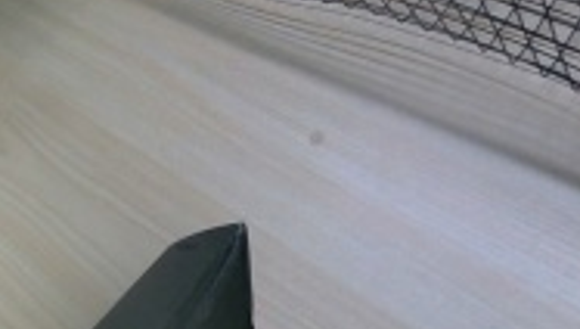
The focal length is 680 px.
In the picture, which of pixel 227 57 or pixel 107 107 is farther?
pixel 107 107

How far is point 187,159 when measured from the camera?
30.3cm

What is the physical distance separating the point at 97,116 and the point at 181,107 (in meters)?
0.05

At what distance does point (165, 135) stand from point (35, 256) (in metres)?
0.08

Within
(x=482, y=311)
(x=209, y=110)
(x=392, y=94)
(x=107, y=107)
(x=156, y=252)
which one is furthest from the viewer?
(x=107, y=107)

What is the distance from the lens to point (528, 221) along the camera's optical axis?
0.698 feet

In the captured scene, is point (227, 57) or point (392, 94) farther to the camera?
point (227, 57)

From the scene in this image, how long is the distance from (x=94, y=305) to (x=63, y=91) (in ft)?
0.42

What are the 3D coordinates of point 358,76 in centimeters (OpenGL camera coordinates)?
(2.9, 3.6, -27.8)

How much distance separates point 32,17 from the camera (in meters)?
0.41

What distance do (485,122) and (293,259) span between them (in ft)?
0.28

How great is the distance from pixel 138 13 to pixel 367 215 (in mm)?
187

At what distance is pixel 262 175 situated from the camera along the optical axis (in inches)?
11.00

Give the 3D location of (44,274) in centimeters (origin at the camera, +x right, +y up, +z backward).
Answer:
(-10.6, -4.9, -31.5)

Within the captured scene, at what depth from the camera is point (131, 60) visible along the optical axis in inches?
13.93

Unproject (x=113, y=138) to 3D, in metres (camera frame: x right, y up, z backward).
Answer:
(-0.080, 0.011, -0.334)

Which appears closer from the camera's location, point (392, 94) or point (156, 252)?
point (392, 94)

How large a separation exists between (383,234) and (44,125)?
0.20 meters

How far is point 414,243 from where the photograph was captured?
0.23 meters

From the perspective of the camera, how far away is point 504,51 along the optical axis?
0.807ft

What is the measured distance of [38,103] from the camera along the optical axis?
0.37 m

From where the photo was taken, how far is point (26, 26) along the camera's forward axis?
1.357 ft

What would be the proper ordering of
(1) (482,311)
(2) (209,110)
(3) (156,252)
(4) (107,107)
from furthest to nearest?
(4) (107,107) → (2) (209,110) → (3) (156,252) → (1) (482,311)
